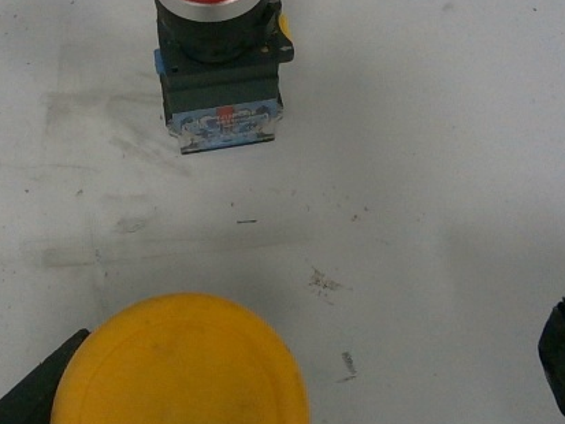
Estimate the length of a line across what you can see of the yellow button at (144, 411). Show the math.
Physical span ≈ 3.6 cm
Edges: (52, 411), (308, 411)
Span in pixels = 308 − 52 = 256 px
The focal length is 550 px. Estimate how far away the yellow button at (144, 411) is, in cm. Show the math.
Distance = focal length × physical span / span in pixels = 550 × 3.6 / 256 = 7.7 cm
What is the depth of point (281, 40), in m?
0.15
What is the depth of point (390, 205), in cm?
17.7
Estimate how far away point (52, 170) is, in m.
0.18
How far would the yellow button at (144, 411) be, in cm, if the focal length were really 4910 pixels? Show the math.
Distance = focal length × physical span / span in pixels = 4910 × 3.6 / 256 = 69.0 cm
